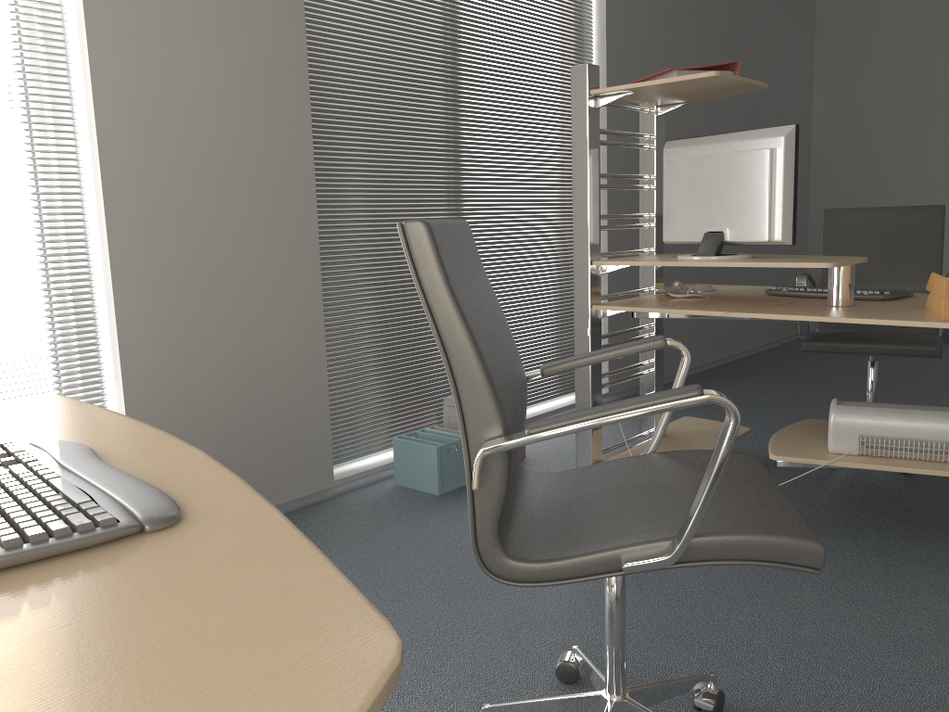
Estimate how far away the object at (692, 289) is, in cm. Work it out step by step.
Endpoints: (664, 287), (711, 293)
Actual size ≈ 17.7 cm
Size in pixels = √((711 - 664)² + (293 - 287)²) = 47 px
Focal length ≈ 820 px
Distance from the camera = focal length × actual size / size in pixels = 820 × 17.7 / 47 = 308.8 cm
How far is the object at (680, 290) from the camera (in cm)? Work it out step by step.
Endpoints: (664, 290), (702, 290)
Actual size ≈ 14.9 cm
Size in pixels = 702 - 664 = 38 px
Distance from the camera = focal length × actual size / size in pixels = 820 × 14.9 / 38 = 321.5 cm
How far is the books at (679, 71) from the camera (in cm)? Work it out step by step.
Endpoints: (631, 82), (739, 73)
Actual size ≈ 37.9 cm
Size in pixels = √((739 - 631)² + (82 - 73)²) = 108 px
Distance from the camera = focal length × actual size / size in pixels = 820 × 37.9 / 108 = 287.8 cm
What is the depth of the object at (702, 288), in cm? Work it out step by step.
Endpoints: (688, 287), (714, 287)
Actual size ≈ 10.7 cm
Size in pixels = 714 - 688 = 26 px
Distance from the camera = focal length × actual size / size in pixels = 820 × 10.7 / 26 = 337.5 cm
